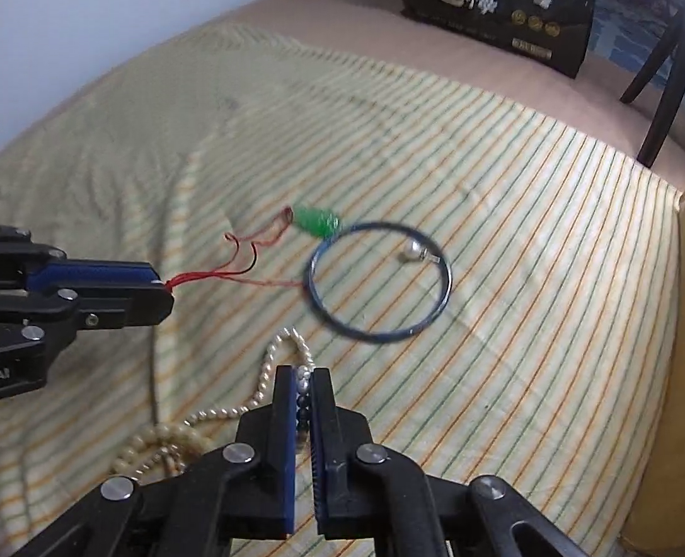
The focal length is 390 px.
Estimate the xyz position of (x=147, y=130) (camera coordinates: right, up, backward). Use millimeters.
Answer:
(-159, 124, -275)

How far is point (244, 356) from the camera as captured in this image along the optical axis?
0.559 feet

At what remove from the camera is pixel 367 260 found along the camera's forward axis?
197 mm

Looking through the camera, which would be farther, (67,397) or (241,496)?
(67,397)

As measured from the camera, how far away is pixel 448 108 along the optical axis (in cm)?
27.5

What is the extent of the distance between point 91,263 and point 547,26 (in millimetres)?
451

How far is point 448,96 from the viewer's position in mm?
286

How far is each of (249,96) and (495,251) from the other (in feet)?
0.746

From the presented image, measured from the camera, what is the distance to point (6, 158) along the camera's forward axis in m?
0.285

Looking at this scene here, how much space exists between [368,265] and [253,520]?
14.5cm

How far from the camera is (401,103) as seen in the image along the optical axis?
0.279 meters

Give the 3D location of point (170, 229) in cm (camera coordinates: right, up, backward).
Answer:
(-10.1, 2.9, -21.2)

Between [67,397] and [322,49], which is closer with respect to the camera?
[67,397]

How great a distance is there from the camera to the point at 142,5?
355 millimetres

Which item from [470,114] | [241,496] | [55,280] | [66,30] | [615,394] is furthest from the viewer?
[66,30]

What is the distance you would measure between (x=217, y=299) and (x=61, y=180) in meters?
0.203

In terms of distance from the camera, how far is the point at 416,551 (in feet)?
0.165

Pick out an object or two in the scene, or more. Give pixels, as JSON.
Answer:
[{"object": "pearl strand", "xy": [228, 414]}]
